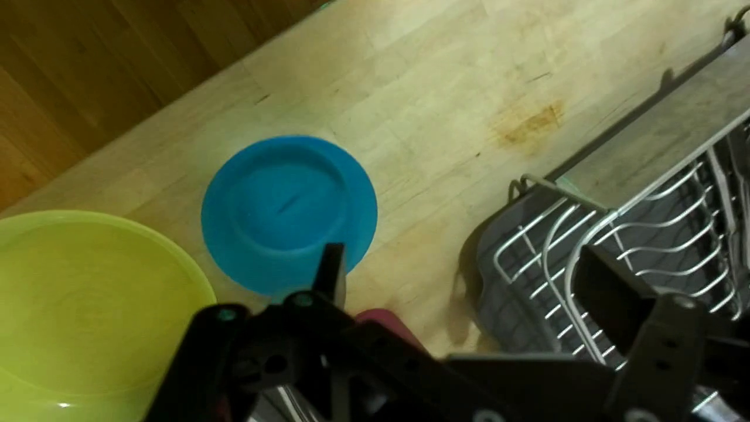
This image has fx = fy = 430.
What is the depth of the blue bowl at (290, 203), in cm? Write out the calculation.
Physical size ≈ 12.9 cm
Edges: (207, 247), (368, 178)
Size in pixels = sqrt((368 - 207)^2 + (247 - 178)^2) = 175 px
Distance from the camera = focal length * physical size / size in pixels = 430 * 12.9 / 175 = 31.7 cm
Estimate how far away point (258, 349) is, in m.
0.110
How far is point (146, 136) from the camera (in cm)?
28.7
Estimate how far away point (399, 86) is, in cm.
32.2
